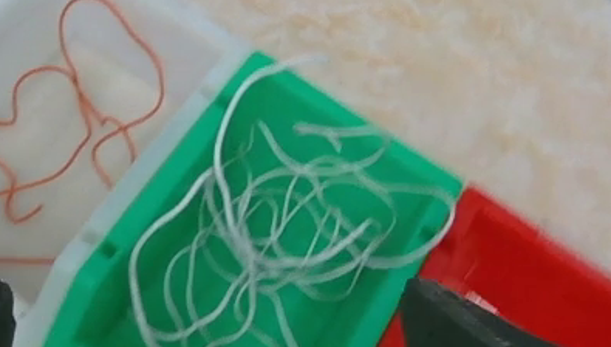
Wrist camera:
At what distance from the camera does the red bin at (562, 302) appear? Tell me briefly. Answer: Somewhere near 32.2 centimeters.
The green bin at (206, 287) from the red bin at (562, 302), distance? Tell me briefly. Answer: Somewhere around 17.3 centimeters.
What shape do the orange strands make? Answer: They form loose, wavy curves and loops.
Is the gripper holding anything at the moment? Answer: Nothing that can be seen.
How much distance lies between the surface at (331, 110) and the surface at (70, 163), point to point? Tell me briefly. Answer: Somewhere around 15.0 centimeters.
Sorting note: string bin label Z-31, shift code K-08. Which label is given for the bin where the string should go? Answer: Z-31
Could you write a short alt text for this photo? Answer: Tangled white strings lie in a green bin, between a pale bin of orange strings and a red bin.
